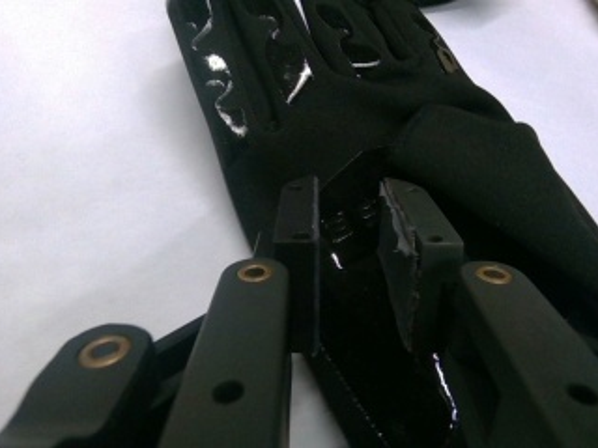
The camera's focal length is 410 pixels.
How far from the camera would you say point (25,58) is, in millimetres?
It's about 137 mm away.
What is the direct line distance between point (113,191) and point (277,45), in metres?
Best guess: 0.068 m.
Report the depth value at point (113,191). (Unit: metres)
That's 0.120 m.
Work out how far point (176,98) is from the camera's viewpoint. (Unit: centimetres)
Somewhere near 13.5 cm.
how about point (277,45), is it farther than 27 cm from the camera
no
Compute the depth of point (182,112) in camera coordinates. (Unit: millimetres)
133 mm or so.
